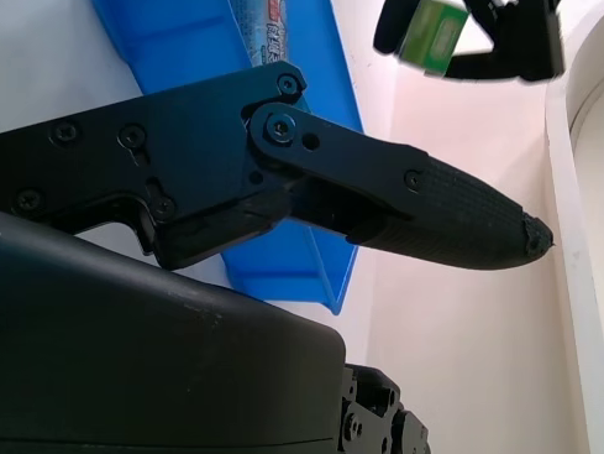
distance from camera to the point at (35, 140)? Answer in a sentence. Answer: In this image, the depth of the point at (35, 140) is roughly 7.3 centimetres.
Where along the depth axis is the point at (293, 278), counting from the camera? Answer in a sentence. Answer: The camera sees the point at (293, 278) at a depth of 30.1 centimetres.
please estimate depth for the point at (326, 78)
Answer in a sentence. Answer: The z-distance from the camera to the point at (326, 78) is 36.2 centimetres.
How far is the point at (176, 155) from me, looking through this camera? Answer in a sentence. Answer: Measured from the camera, the point at (176, 155) is 7.8 centimetres away.
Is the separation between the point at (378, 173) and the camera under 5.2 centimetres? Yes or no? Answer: no
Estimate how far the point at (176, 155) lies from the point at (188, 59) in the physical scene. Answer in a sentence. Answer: Going straight from the point at (188, 59) to the point at (176, 155) covers 16.9 centimetres.
